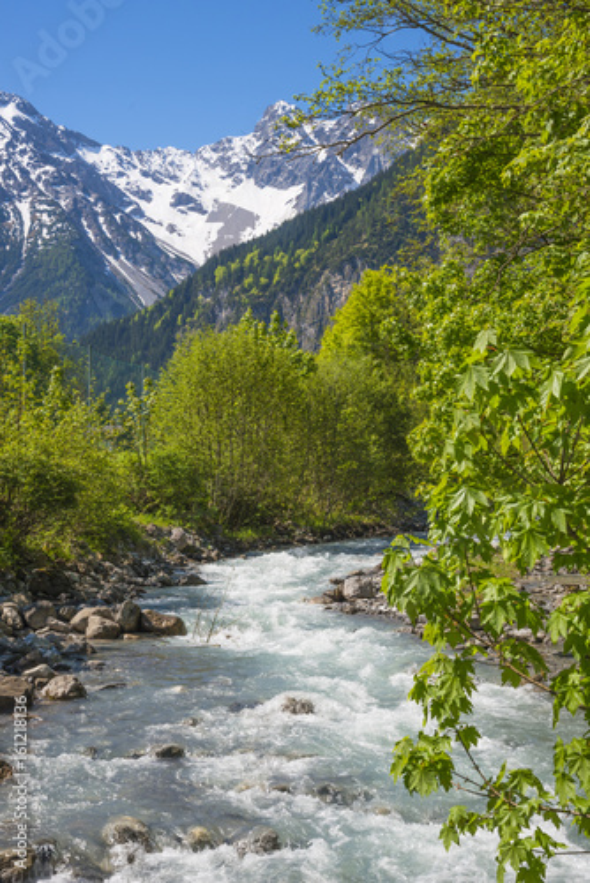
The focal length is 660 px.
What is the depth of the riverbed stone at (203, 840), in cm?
611.7
